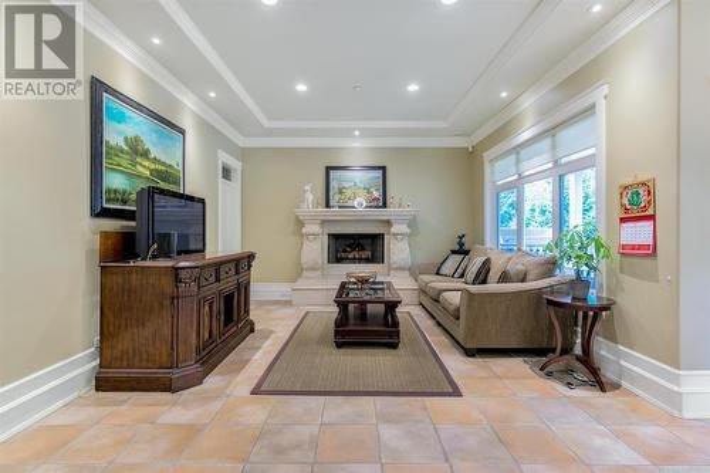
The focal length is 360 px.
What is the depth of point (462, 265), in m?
5.568
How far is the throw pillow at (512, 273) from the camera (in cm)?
389.4
